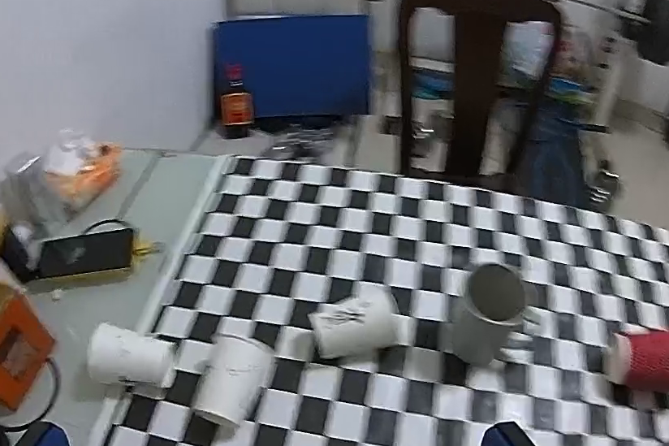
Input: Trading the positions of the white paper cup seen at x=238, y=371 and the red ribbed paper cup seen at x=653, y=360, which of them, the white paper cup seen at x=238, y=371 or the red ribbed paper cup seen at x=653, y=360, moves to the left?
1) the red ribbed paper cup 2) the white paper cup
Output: 1
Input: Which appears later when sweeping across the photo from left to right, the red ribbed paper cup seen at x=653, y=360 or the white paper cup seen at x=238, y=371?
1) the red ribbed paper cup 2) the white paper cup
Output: 1
